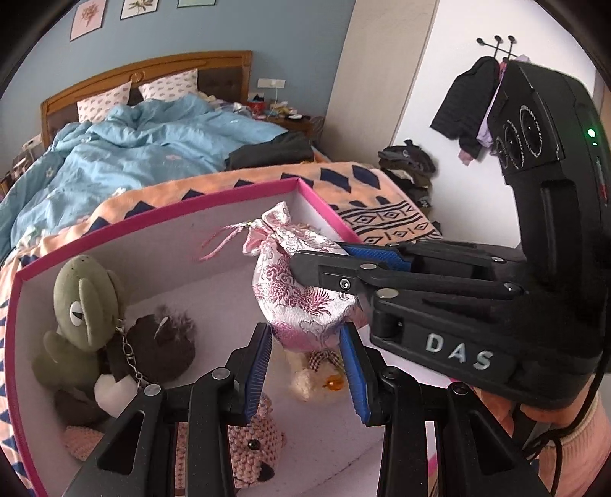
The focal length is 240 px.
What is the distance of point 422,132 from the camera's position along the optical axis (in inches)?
50.58

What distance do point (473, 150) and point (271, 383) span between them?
148.9 centimetres

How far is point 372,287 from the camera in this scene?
89mm

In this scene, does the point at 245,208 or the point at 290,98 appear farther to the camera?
the point at 290,98

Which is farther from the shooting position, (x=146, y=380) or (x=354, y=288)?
(x=146, y=380)

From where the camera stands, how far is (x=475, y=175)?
1076mm

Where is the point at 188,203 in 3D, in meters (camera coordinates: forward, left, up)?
(0.161, 0.092, 0.051)

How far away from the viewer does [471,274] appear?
10.6 centimetres

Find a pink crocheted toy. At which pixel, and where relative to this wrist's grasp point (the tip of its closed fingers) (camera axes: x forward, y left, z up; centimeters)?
(248,444), offset (-2.3, 3.5, -6.7)

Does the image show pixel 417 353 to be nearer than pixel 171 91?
Yes

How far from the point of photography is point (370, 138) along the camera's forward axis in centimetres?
167.8

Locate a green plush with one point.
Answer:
[83, 302]

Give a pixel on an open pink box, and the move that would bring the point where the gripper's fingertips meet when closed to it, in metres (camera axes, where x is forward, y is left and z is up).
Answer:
(152,216), offset (0.018, 0.118, 0.076)

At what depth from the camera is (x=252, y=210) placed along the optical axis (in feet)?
0.660

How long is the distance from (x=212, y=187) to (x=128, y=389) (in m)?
0.301

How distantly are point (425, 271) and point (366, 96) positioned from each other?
203.9 cm

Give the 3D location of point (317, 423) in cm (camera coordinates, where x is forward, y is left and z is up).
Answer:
(17.5, -0.9, -13.4)

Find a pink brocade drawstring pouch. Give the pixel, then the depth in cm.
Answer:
(301, 291), 12.2 cm

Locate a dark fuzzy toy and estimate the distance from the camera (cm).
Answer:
[160, 340], 13.6 cm

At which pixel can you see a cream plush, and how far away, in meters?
[309,377], 0.148 meters

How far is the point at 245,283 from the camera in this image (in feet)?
0.811

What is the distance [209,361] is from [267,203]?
6.00 inches

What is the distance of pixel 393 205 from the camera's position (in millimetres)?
415
